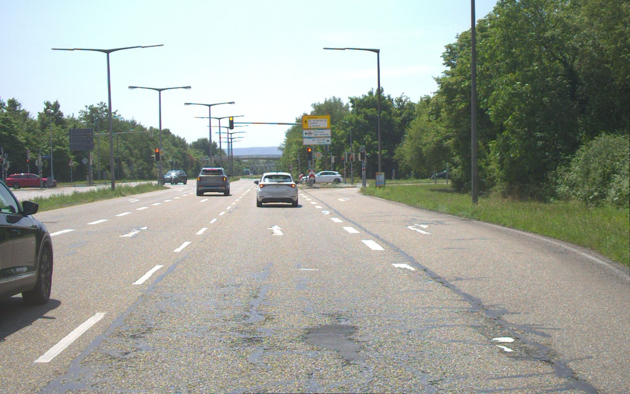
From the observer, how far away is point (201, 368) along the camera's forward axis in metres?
8.45

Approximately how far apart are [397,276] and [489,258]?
347 centimetres

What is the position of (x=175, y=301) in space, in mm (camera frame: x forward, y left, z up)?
(12656, 1553, -1213)

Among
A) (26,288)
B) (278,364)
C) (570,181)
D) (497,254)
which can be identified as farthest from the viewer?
(570,181)

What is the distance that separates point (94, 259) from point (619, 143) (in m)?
25.7

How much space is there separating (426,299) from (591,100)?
39.6 m

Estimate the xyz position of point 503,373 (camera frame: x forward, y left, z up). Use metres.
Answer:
(8.24, -1.40, -1.32)

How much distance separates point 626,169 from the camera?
39.6m

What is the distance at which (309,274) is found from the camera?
15.7 meters

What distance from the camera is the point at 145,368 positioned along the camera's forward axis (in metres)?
8.46

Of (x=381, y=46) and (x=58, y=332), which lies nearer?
(x=58, y=332)

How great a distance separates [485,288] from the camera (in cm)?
1392

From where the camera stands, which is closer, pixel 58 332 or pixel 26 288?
pixel 58 332

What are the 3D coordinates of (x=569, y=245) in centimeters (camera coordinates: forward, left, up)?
(2121, -484, -98)

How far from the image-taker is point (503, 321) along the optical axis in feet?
36.8

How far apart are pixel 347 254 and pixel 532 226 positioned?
9077 mm

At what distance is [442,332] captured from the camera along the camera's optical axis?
1033 centimetres

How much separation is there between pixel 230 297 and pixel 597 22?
36.3 metres

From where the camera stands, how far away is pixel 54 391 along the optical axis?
7.57 metres

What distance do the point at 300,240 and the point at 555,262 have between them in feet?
22.9

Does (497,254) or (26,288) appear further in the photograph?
(497,254)

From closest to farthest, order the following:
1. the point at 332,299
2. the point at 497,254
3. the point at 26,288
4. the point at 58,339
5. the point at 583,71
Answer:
the point at 58,339 < the point at 26,288 < the point at 332,299 < the point at 497,254 < the point at 583,71

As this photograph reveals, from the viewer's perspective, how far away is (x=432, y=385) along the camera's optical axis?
312 inches
